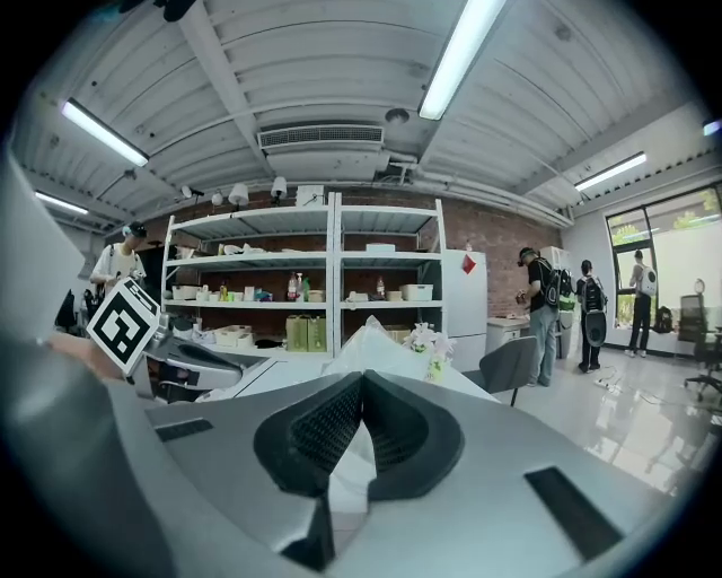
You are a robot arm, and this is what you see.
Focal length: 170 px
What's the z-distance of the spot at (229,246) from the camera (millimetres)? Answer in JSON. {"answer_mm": 1381}
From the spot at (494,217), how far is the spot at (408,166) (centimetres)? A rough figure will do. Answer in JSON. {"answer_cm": 173}
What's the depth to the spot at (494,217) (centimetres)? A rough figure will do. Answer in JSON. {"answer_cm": 224}
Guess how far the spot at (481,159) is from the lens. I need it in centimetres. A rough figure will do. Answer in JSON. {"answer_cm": 171}
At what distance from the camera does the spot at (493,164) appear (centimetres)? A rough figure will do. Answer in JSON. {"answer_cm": 172}
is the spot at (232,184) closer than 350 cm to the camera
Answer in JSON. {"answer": true}
